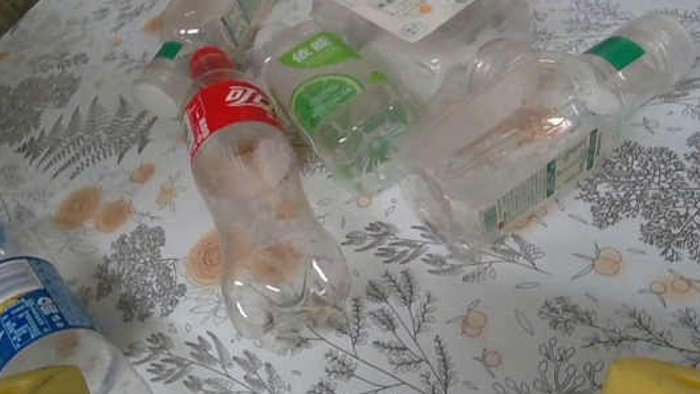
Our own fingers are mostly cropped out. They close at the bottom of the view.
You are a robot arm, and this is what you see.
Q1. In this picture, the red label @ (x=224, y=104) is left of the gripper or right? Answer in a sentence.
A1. With respect to the fingers, the red label @ (x=224, y=104) is located on the left.

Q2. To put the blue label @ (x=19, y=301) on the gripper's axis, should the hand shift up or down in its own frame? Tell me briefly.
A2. Go down.

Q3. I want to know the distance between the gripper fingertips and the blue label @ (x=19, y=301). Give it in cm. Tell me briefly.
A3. Distance from the fingertips to the blue label @ (x=19, y=301): 25 cm.

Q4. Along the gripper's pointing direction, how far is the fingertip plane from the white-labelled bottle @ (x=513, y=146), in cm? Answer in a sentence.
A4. Ignoring sideways offset, the white-labelled bottle @ (x=513, y=146) is ahead of the fingertips along the approach axis by 15 cm.

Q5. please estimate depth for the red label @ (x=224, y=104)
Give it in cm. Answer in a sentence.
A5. From the viewpoint of this photo, the red label @ (x=224, y=104) is 31 cm away.

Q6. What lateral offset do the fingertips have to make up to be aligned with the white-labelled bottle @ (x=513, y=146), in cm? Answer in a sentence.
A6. To be in line with the white-labelled bottle @ (x=513, y=146), the fingertips should slide 8 cm right.

